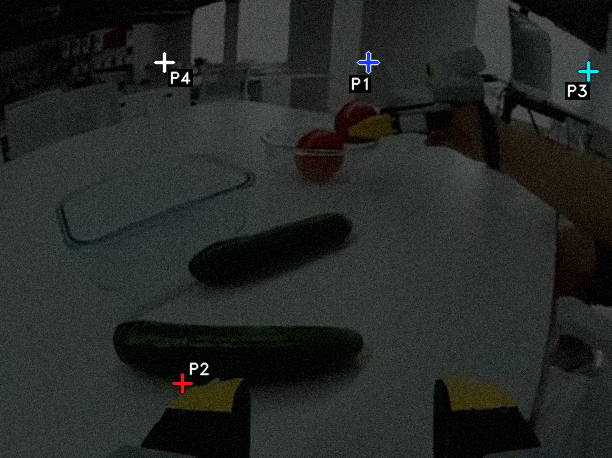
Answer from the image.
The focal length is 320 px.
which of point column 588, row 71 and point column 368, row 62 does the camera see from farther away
point column 368, row 62

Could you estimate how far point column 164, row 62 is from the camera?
5.91 m

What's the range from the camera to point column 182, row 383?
0.17 m

